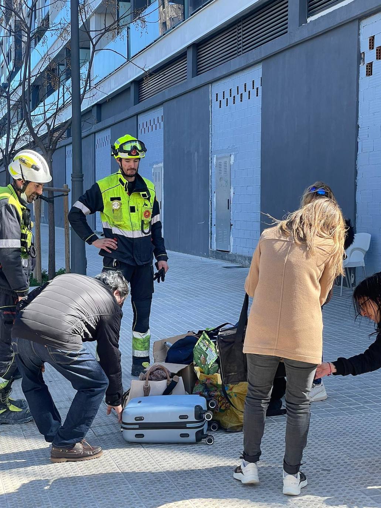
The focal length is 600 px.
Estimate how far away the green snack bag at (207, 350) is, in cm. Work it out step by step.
Edge pixels: (204, 331), (206, 374)
Actual size ~ 32.0 cm
Size in pixels = sqrt((206 - 204)**2 + (374 - 331)**2) = 43 px
Distance = focal length * actual size / size in pixels = 600 * 32.0 / 43 = 446.5 cm
